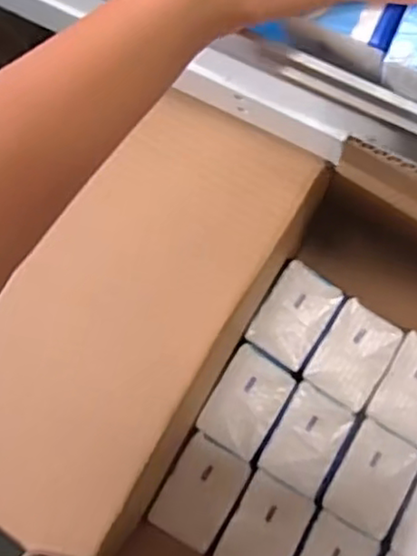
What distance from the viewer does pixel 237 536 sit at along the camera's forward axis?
0.638 m

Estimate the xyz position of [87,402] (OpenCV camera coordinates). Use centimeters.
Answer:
(-8.1, 8.1, 48.3)

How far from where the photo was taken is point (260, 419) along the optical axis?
0.636 metres

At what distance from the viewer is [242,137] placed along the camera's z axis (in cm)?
47.8

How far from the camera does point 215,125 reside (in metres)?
0.473

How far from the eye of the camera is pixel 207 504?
641 millimetres

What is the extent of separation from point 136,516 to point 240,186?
32.7cm

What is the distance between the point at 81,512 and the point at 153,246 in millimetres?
182

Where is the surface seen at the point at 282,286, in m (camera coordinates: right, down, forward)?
(0.072, 0.005, 0.633)

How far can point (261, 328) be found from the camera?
25.13 inches

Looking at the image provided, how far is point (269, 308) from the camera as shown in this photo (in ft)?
2.089

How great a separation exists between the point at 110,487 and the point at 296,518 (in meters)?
0.214

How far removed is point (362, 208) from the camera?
75.2 cm

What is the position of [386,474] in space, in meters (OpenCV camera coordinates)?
(0.164, 0.173, 0.623)

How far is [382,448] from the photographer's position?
0.625 m

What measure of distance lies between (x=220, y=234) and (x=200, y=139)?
72mm

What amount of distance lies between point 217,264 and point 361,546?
30.5 cm
